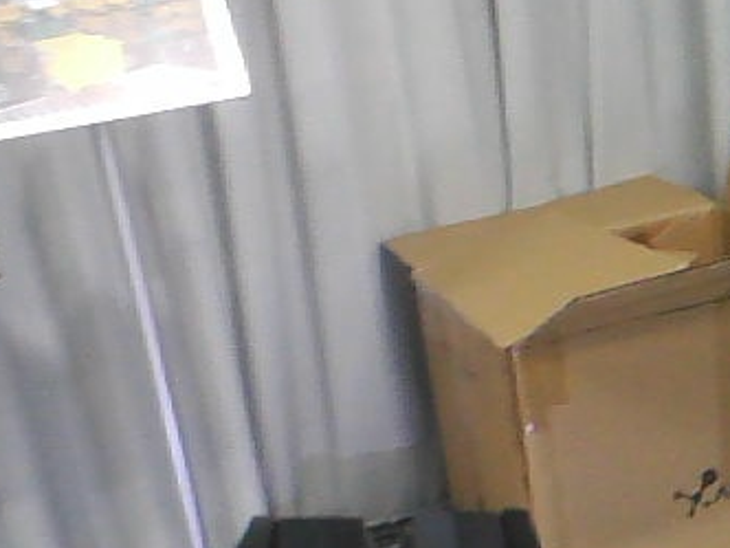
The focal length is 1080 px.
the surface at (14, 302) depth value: 1.63 meters
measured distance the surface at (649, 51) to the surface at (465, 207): 0.39 meters
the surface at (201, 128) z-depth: 1.64 meters
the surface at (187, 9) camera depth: 1.12 meters
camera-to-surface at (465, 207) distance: 1.81 meters
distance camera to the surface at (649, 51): 1.77 meters
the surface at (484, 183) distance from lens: 1.80 meters
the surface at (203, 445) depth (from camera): 1.68 meters
